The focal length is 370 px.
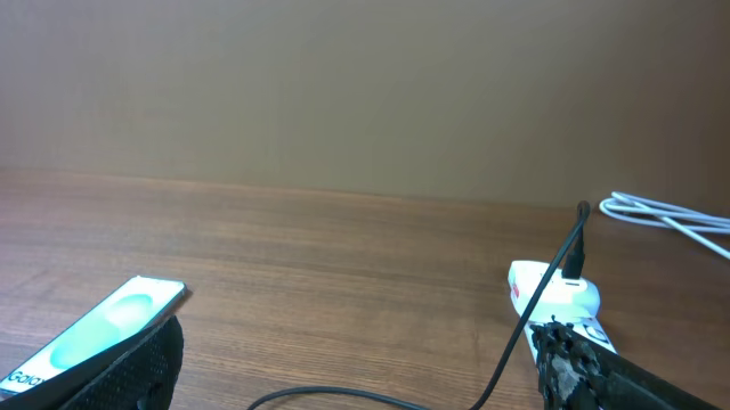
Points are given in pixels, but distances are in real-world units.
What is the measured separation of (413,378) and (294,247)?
23.7 centimetres

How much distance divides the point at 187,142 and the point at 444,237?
47.0cm

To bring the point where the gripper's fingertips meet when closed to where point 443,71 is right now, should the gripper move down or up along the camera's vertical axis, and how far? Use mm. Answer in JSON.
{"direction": "up", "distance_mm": 234}

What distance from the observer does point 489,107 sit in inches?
22.36

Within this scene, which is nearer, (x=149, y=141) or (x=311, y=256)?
(x=311, y=256)

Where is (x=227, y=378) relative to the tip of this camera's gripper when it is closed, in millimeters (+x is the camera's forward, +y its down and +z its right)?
(204, 107, -109)

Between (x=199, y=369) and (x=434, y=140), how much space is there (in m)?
0.46

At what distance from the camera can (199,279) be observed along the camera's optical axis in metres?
0.42

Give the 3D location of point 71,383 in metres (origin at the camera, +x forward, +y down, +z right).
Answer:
(0.061, 0.030, -0.048)

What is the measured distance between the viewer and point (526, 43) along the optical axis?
52.4 cm

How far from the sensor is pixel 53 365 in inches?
11.72

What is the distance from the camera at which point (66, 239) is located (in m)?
0.48

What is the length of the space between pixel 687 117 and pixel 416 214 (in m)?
0.42

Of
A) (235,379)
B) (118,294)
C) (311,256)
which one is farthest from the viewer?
(311,256)

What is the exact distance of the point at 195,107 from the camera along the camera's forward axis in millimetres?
623

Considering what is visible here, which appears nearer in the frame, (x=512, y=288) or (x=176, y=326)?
(x=176, y=326)

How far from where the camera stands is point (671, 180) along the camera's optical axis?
1.913ft

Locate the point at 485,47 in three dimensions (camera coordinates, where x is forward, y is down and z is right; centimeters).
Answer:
(53.3, -22.7, 17.9)

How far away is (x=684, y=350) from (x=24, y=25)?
989mm

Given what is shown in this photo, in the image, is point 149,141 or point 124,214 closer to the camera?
point 124,214

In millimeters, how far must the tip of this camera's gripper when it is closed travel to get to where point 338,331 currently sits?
270

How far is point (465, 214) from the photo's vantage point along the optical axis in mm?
585

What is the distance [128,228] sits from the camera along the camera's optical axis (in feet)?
1.70

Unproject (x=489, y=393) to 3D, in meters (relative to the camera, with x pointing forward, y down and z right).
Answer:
(0.294, 0.152, 0.103)

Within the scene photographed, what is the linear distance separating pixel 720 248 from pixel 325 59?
618 millimetres

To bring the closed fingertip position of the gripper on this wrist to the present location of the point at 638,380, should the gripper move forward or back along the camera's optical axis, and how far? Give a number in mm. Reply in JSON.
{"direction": "back", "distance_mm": 31}

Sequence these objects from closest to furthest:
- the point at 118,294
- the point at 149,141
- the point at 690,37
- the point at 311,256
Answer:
1. the point at 118,294
2. the point at 311,256
3. the point at 690,37
4. the point at 149,141
